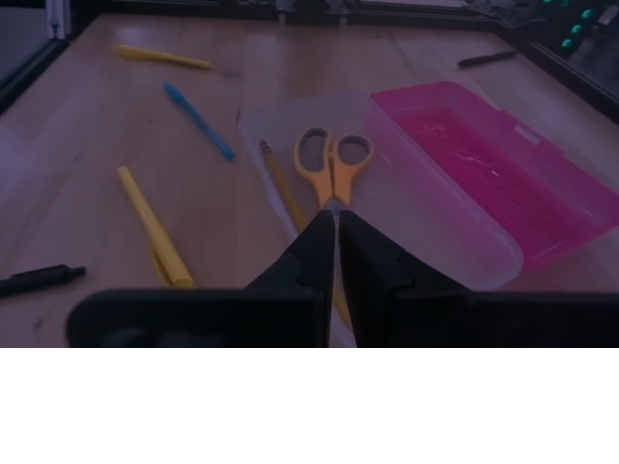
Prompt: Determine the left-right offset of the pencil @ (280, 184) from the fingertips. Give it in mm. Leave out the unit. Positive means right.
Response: -34

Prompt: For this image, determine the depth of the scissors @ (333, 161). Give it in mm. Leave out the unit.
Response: 286

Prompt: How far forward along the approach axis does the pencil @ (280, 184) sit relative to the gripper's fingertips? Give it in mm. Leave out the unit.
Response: 154

